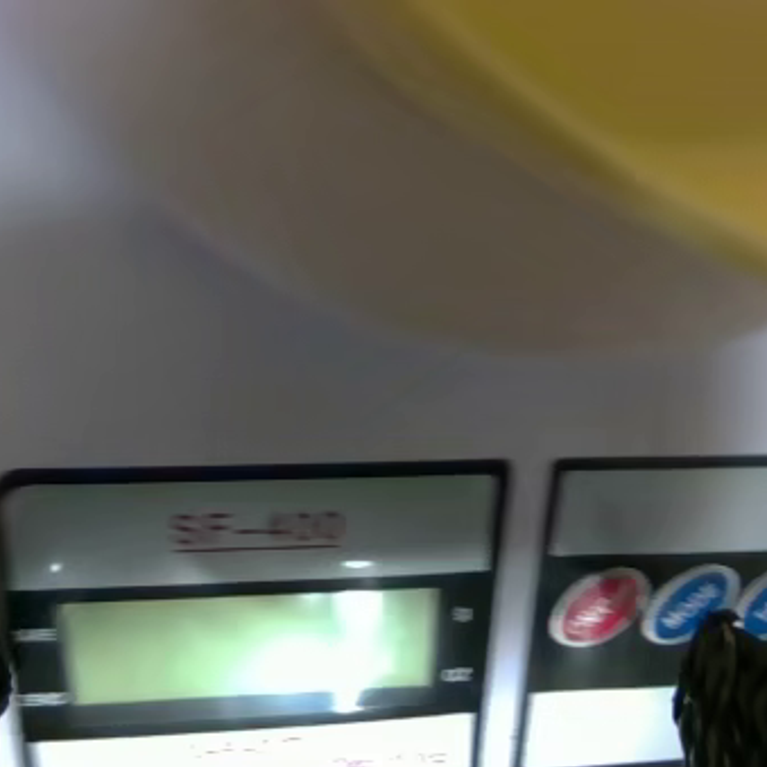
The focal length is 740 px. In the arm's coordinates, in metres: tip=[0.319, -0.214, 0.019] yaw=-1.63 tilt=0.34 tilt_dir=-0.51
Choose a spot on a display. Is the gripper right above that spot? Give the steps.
Display: pixel (342, 643)
Spot straight below the gripper: (335, 637)
Gap right in the picture ≈ 0.001 m
Gap up in the picture ≈ -0.001 m
Picture right, in the arm's axes = (cos(yaw), sin(yaw)) = (cos(-1.63), sin(-1.63)) = (-0.059, -0.998)
Picture up, in the arm's axes = (-sin(yaw), cos(yaw)) = (0.998, -0.059)
Move = gap right * picture right + gap up * picture up = 0.001 * (-0.059, -0.998) + (-0.001) * (0.998, -0.059) = (-0.001, -0.001) m
Goal = tip + move = (0.319, -0.214) + (-0.001, -0.001) = (0.318, -0.215) m
Length of the move = sqrt((-0.001)^2 + (-0.001)^2) = 0.001 m
Lined up (within 0.02 m)? 0.001 < 0.02, so yes
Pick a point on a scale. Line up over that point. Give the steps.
Scale: pixel (354, 546)
Spot straight below the gripper: (335, 637)
Gap right in the picture ≈ 0.002 m
Gap up in the picture ≈ 0.014 m
Picture right, in the arm's axes = (cos(yaw), sin(yaw)) = (cos(-1.63), sin(-1.63)) = (-0.059, -0.998)
Picture up, in the arm's axes = (-sin(yaw), cos(yaw)) = (0.998, -0.059)
Move = gap right * picture right + gap up * picture up = 0.002 * (-0.059, -0.998) + 0.014 * (0.998, -0.059) = (0.014, -0.003) m
Goal = tip + move = (0.319, -0.214) + (0.014, -0.003) = (0.333, -0.217) m
Length of the move = sqrt(0.014^2 + (-0.003)^2) = 0.014 m
Lined up before moving (within 0.02 m)? 0.014 < 0.02, so yes
